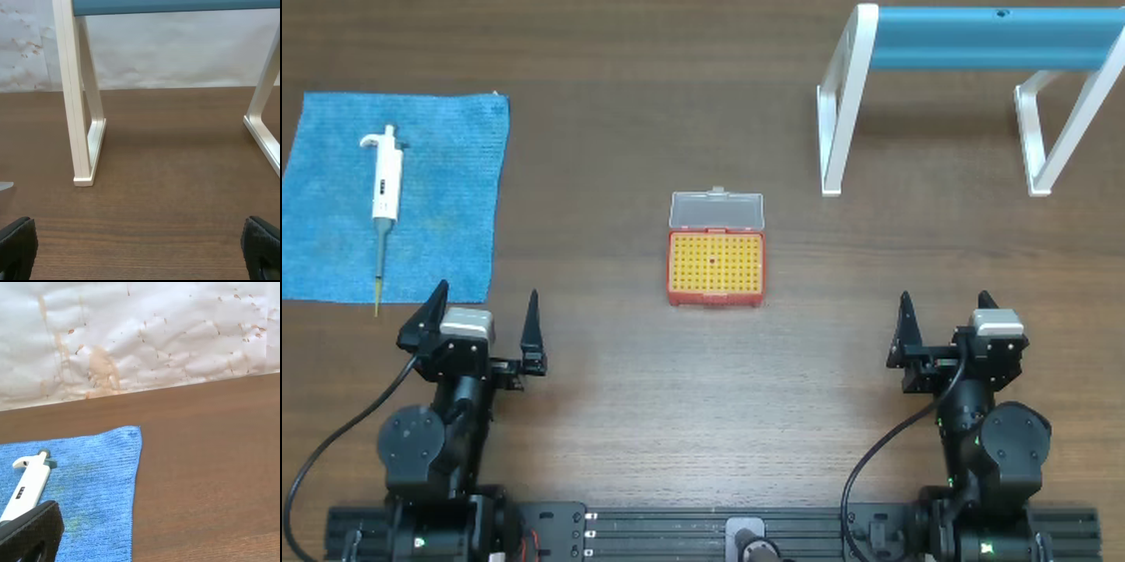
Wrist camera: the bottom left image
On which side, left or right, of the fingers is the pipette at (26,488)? Left.
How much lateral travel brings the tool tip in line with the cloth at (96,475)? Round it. 12 cm to the left.
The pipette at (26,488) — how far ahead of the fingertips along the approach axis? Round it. Approximately 18 cm.
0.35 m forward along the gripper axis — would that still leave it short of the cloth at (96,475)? No.
